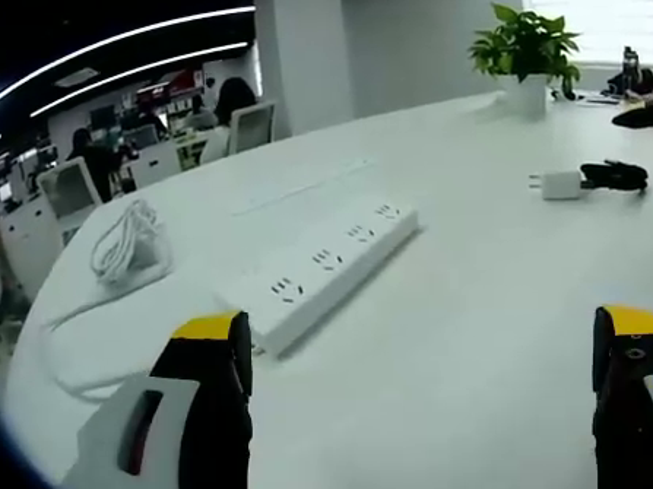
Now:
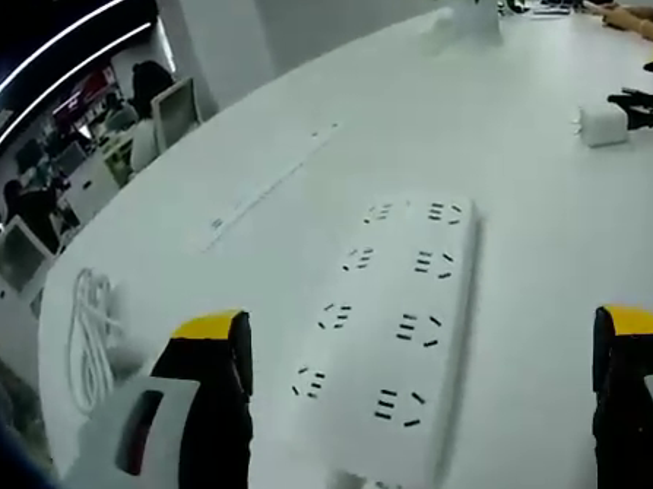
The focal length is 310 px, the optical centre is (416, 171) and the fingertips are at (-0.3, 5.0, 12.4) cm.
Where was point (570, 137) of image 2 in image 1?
[528, 190]
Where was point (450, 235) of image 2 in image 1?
[382, 223]
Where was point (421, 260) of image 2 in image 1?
[354, 229]
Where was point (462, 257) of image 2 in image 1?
[381, 237]
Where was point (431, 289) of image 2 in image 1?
[349, 244]
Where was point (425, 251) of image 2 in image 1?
[360, 226]
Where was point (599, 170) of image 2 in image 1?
[547, 218]
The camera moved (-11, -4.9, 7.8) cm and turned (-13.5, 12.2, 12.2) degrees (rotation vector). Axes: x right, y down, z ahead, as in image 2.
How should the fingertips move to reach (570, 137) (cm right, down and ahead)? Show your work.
Same point in image 1: (528, 190)
Lens distortion: large, but it has little effect on this depth
Without the rotation = (528, 190) rotated by (13.5, -12.2, -12.2) degrees = (453, 101)
Disparity in x = 453 − 570 = -117 px
Pixels from centre = 453 − 416 = 37 px
Depth = (focal length × move right − pixels from centre × move ahead) ÷ disparity = (310 × (-11) − 37 × 7.8) ÷ (-117) = (-3410 − 288.6) ÷ (-117) = -3698.6 ÷ (-117) = 31.6 cm
Right of the camera ≈ 17.3 cm
Down from the camera ≈ -3.7 cm
From the fingertips = (right, down, depth) − fingertips = (17.3, -3.7, 31.6) − (-0.3, 5.0, 12.4) = (17.6, -8.7, 19.2) cm
Would the fingertips close on that exact spot? no
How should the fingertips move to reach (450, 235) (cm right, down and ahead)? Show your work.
Same point in image 1: (382, 223)
Lens distortion: small
Without the rotation = (382, 223) rotated by (13.5, -12.2, -12.2) degrees = (318, 164)
Disparity in x = 318 − 450 = -132 px
Pixels from centre = 318 − 416 = -98 px
Depth = (focal length × move right − pixels from centre × move ahead) ÷ disparity = (310 × (-11) − (-98) × 7.8) ÷ (-132) = (-3410 − (-764.4)) ÷ (-132) = -2645.6 ÷ (-132) = 20.0 cm
Right of the camera ≈ 2.3 cm
Down from the camera ≈ 4.3 cm
From the fingertips = (right, down, depth) − fingertips = (2.3, 4.3, 20.0) − (-0.3, 5.0, 12.4) = (2.6, -0.7, 7.6) cm
Would the fingertips close on that exact spot? no
